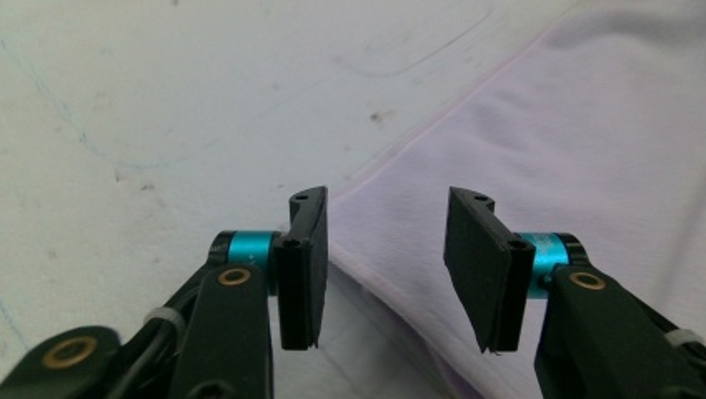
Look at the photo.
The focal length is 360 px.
From the surface at (240,120) to the surface at (505,251) it is 0.148 metres.
Measured from the camera, the surface at (80,208) is 0.147 metres away.
The scene depth at the surface at (240,120) is 0.181 metres.
The surface at (395,153) is at a depth of 0.181 metres.
From the viewpoint, the surface at (114,95) is farther than the surface at (505,251) by approximately 0.109 metres.
The surface at (430,162) lies at roughly 0.180 metres from the camera.
From the lens, the surface at (74,65) is about 0.189 metres away.
